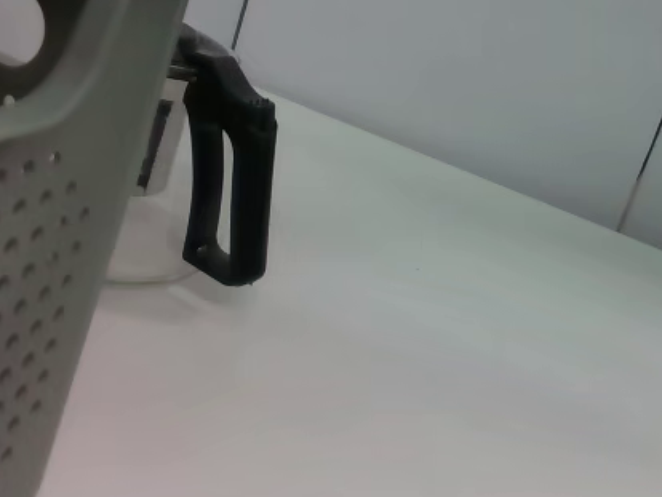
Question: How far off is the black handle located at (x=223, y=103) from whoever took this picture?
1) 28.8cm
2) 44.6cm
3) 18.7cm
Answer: 2

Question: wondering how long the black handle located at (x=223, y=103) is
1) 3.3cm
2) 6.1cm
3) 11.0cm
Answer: 3

